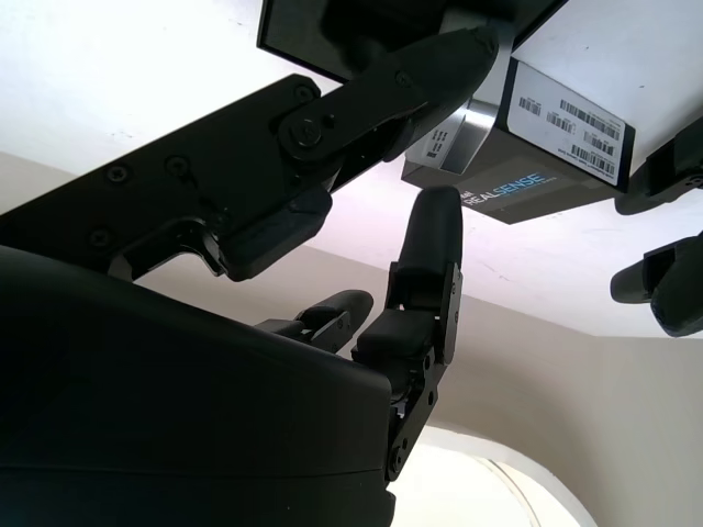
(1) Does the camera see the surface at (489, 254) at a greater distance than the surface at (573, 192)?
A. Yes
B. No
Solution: A.
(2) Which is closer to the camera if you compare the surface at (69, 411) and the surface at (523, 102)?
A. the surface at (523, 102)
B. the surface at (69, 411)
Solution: B.
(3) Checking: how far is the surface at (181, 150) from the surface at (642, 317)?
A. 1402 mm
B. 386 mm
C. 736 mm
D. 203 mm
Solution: C.
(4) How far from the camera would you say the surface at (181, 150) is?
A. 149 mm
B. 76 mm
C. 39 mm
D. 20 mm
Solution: B.
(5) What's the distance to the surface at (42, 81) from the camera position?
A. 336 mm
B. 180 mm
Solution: A.
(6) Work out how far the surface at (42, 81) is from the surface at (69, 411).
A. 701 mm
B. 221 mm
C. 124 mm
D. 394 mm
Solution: D.
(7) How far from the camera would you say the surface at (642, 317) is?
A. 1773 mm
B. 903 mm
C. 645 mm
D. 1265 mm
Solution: C.
